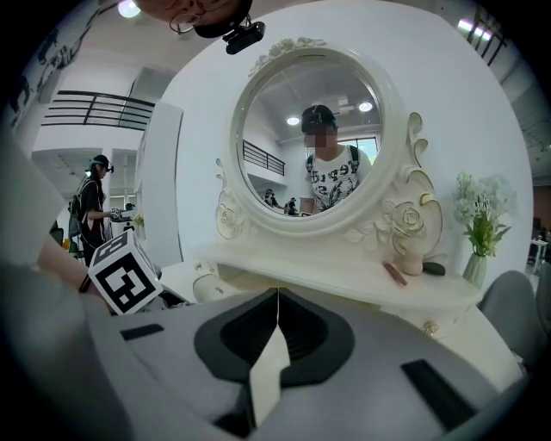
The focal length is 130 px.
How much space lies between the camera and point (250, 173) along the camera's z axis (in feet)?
1.391

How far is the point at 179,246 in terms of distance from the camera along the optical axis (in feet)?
2.842

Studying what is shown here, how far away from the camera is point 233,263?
11.23 inches

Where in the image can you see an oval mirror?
[306,139]

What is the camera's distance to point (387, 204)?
0.210m

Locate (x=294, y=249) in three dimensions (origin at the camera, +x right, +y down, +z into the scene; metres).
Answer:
(0.045, 0.071, 0.333)

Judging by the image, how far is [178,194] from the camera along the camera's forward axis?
0.779 metres

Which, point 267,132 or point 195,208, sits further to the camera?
point 195,208

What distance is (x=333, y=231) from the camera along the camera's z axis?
10.53 inches

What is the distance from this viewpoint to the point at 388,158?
19.7 cm

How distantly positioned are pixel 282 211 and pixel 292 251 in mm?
118

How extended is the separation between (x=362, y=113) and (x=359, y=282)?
383 mm

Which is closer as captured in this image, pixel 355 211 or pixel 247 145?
pixel 355 211

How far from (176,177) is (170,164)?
0.125 metres

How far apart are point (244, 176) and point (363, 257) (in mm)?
419

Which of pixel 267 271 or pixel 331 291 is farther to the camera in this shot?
pixel 267 271

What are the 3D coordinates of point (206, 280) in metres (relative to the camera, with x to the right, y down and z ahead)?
(-0.145, 0.120, 0.235)

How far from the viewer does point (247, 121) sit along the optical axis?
411 millimetres
